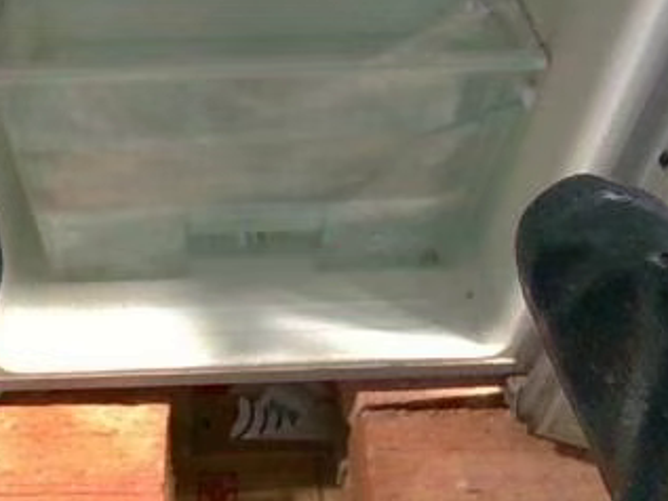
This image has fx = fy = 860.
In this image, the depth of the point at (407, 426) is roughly 28 inches.
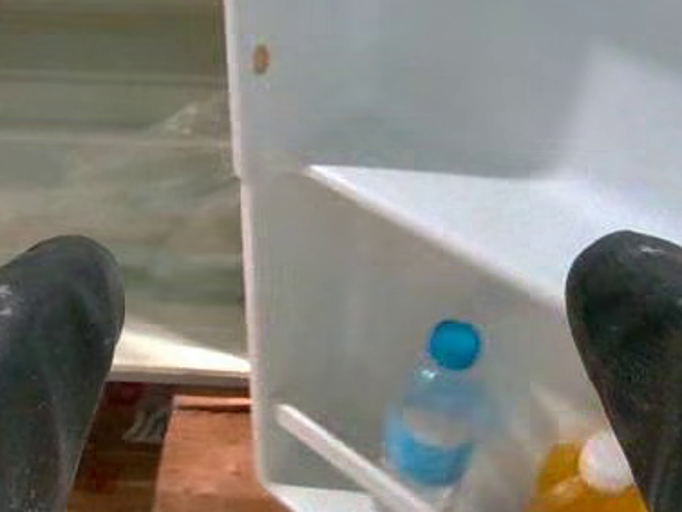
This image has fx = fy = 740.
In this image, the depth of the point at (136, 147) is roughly 25 inches.
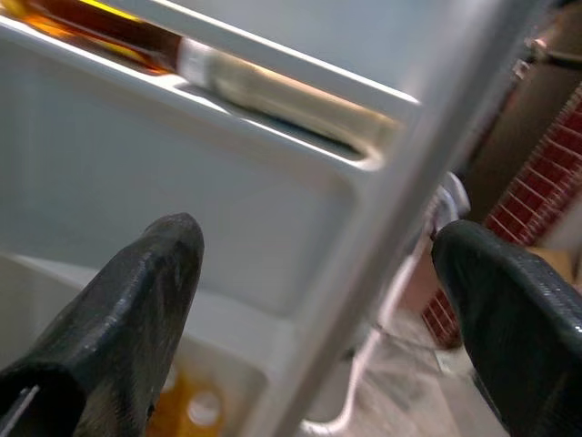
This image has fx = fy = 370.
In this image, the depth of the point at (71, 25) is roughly 10 inches.
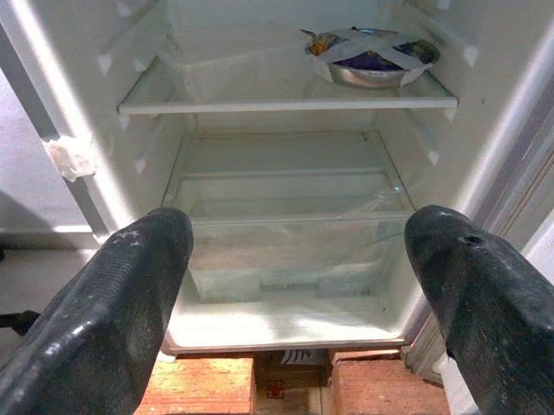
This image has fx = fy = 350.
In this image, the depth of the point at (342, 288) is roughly 26 inches.
